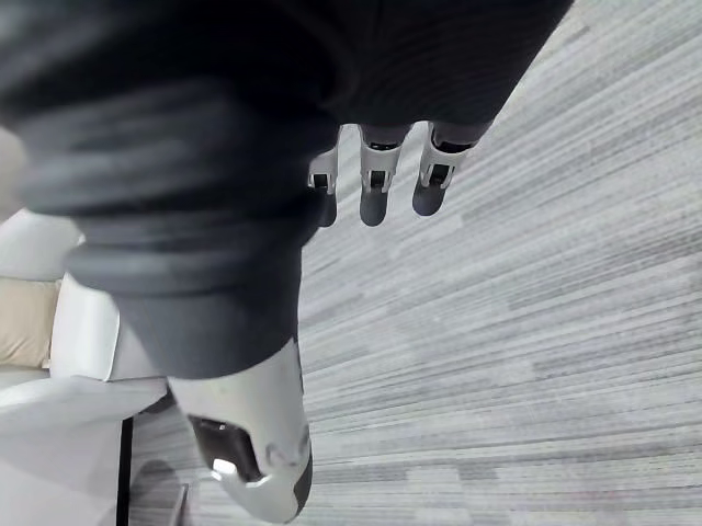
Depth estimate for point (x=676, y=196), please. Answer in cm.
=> The camera is 46.1 cm from point (x=676, y=196).
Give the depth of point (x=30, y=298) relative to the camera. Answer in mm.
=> The depth is 1175 mm.
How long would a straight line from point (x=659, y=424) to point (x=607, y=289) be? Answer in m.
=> Close to 0.186 m.
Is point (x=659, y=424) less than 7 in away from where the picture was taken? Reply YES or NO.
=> NO
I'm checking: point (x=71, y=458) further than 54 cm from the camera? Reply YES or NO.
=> YES
